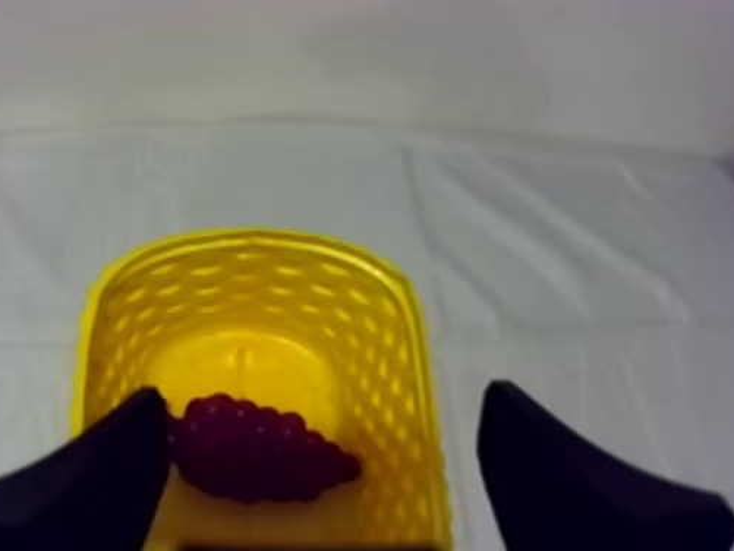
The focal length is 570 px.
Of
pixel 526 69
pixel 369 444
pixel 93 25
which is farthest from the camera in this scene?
pixel 526 69

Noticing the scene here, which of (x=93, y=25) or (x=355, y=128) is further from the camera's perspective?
(x=355, y=128)

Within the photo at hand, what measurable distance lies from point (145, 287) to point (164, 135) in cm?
19.2

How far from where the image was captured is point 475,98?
0.490m

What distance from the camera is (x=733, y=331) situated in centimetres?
48.9

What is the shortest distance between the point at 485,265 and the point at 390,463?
0.197m

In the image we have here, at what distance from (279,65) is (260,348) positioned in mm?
222

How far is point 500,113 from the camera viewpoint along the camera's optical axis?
509mm

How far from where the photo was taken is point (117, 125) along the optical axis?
0.435 metres

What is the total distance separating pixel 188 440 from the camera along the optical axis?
30.1 centimetres

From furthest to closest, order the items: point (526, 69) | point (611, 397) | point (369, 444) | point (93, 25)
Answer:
point (526, 69), point (611, 397), point (93, 25), point (369, 444)

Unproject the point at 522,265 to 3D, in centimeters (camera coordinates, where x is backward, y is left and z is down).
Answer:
(-45.9, -12.8, -0.8)

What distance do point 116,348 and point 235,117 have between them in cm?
24.4

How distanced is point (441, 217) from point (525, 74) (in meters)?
0.157

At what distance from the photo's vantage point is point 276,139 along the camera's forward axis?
1.516 feet

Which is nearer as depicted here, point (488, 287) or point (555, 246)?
point (488, 287)

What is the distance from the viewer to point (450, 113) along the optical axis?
1.638ft

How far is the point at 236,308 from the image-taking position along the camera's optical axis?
1.179ft

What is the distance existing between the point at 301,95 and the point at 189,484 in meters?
0.313

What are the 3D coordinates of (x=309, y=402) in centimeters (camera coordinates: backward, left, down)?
(-36.7, 3.7, 8.3)

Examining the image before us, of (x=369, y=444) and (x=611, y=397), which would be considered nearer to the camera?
(x=369, y=444)

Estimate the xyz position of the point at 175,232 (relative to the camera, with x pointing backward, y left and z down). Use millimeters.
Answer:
(-403, 141, -32)

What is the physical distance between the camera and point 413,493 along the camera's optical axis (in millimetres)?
287
